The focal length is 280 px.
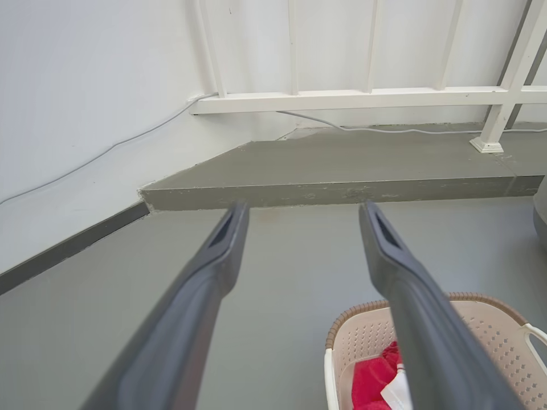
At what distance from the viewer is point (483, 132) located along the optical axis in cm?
78.8

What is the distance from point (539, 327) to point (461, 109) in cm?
76.7

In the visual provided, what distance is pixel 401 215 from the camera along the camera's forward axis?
2.346 feet

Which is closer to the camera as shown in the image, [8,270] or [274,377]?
[274,377]

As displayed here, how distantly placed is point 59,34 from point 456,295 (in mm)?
815

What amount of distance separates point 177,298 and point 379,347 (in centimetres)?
46.1

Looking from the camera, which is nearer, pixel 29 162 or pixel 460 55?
pixel 29 162

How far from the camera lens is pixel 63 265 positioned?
70.7 cm

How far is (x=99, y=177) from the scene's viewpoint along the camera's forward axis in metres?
0.689

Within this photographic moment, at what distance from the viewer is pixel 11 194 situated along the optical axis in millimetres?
590

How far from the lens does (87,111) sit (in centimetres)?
60.3

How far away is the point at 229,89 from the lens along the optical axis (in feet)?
2.590

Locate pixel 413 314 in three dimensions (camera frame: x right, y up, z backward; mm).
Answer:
(36, -28, -70)

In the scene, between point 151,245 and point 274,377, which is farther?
point 151,245

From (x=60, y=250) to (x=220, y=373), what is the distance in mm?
514

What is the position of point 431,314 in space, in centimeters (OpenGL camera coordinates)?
(3.9, -2.7, -6.7)

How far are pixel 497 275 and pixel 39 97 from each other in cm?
99.4

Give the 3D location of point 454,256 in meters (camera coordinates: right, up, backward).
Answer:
(0.413, -0.118, -0.602)

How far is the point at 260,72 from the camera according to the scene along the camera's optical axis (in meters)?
0.825

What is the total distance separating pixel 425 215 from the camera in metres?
0.706

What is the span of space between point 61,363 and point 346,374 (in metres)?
0.514
